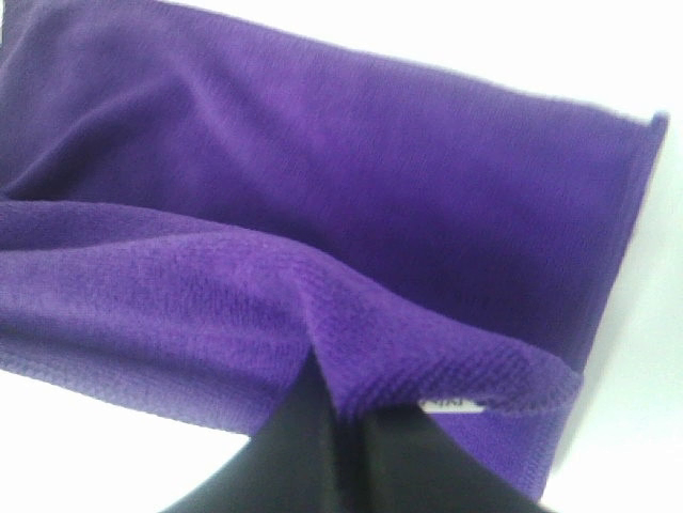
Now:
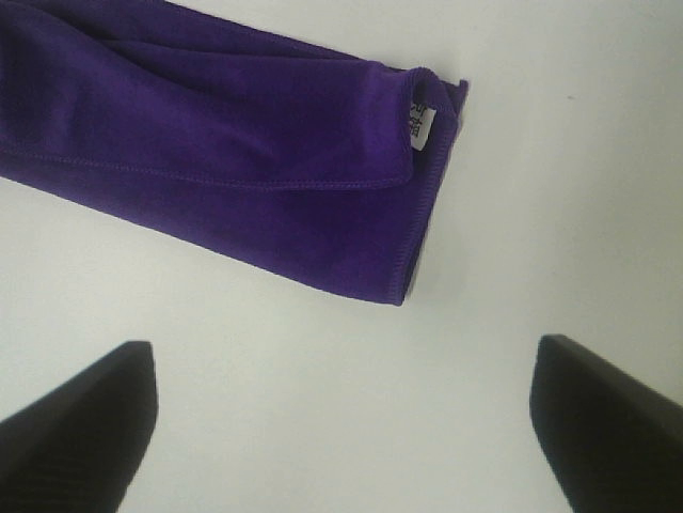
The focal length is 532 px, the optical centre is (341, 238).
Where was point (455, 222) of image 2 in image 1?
[624, 306]
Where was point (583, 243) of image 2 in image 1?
out of view
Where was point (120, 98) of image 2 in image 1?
[160, 139]
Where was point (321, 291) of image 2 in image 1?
hidden
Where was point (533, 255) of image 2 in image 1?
out of view
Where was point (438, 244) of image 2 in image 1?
[597, 337]
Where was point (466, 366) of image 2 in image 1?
out of view
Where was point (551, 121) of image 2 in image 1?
out of view
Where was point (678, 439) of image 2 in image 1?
on the gripper
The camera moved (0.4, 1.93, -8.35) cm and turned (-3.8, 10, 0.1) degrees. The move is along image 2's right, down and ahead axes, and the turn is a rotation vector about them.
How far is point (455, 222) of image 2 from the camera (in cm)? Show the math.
Match in image 1: (624, 306)
Lens distortion: small
Without the rotation = (624, 306) rotated by (3.8, -10, -0.1) degrees = (513, 266)
Shift in x = 513 - 455 = 58 px
Pixels from centre = 513 - 341 = 172 px
Depth = (focal length * move right - pixels from centre * move ahead) / shift = (532 * 0.4 - 172 * (-8.35)) / 58 = (212.8 - (-1436.2)) / 58 = 1649 / 58 = 28.4 cm
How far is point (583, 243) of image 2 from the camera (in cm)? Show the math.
Match in image 1: out of view, so can't triangulate
Estimated depth ≈ 28.5 cm
